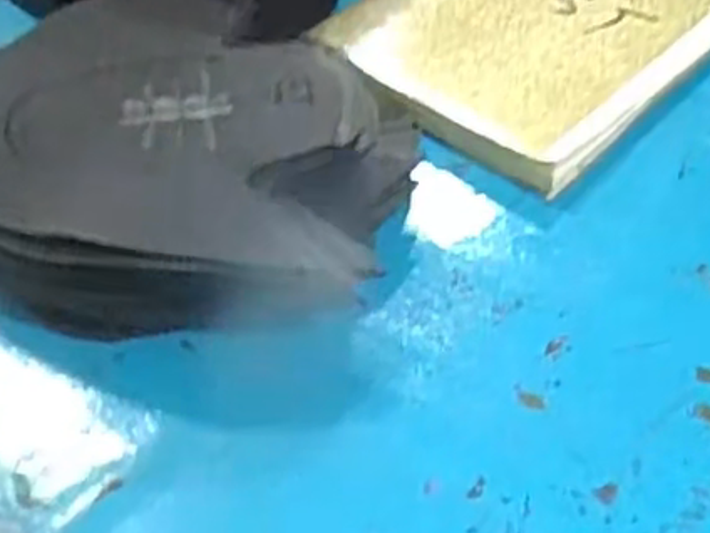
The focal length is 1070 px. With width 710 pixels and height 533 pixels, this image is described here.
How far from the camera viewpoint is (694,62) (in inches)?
24.33

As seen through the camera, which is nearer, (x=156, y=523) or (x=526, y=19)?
(x=156, y=523)

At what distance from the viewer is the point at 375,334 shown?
47.3 cm

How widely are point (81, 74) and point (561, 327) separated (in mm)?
252

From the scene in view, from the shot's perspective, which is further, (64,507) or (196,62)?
(196,62)

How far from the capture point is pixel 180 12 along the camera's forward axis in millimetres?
547

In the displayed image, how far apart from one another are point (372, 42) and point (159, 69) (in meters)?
0.13

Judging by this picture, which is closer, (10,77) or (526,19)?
(10,77)

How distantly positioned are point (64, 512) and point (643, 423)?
0.24 m

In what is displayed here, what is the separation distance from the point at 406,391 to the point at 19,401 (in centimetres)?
16.1

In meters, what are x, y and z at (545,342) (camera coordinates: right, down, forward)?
(0.086, 0.034, 0.476)

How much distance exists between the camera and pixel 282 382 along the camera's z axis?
45.7 cm

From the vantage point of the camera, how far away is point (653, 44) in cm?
62.1

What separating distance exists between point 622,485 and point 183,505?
0.17 meters

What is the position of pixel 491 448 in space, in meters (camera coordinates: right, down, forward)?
(0.056, 0.075, 0.433)

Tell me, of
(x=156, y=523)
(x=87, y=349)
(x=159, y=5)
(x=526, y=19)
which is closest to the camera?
(x=156, y=523)

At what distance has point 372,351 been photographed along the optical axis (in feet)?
1.53

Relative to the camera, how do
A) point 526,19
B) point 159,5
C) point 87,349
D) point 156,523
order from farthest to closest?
point 526,19
point 159,5
point 87,349
point 156,523

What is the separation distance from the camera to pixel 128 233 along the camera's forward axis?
0.46 metres

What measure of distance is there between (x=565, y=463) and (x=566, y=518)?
26mm

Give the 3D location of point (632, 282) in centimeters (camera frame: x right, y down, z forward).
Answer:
(13.2, 0.7, 50.1)

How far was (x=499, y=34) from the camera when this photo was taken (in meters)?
0.62

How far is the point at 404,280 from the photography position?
49.8 centimetres
